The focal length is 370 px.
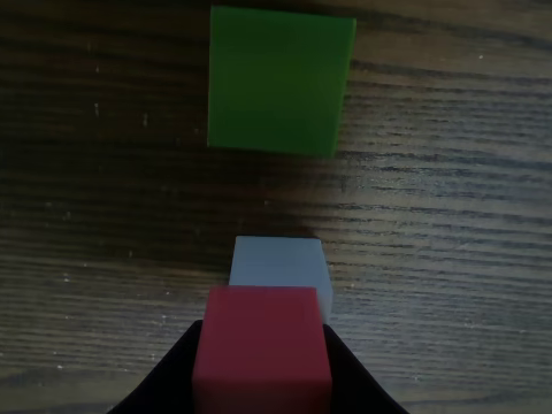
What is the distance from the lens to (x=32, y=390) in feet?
0.46

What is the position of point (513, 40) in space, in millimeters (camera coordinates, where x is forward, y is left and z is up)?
(93, -58, 41)

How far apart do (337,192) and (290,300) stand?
0.125 ft

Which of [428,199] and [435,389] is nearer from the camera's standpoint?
[428,199]

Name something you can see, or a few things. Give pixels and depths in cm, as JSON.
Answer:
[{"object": "red cube", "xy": [261, 336], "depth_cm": 7.5}]

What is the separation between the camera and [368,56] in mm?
94

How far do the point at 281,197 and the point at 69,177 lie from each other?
0.06m

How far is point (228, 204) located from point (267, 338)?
0.151 ft

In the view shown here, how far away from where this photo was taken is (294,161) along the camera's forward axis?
104mm

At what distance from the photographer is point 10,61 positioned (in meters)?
0.09

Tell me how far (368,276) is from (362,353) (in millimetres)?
33

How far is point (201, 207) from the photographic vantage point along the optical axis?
10.9cm

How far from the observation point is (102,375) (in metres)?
0.14

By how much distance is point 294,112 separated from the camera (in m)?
0.07

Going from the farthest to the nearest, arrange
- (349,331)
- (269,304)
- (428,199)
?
(349,331)
(428,199)
(269,304)

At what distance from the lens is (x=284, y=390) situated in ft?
0.22

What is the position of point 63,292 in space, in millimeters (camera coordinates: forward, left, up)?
(121, 71, -29)

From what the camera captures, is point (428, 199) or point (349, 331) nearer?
point (428, 199)
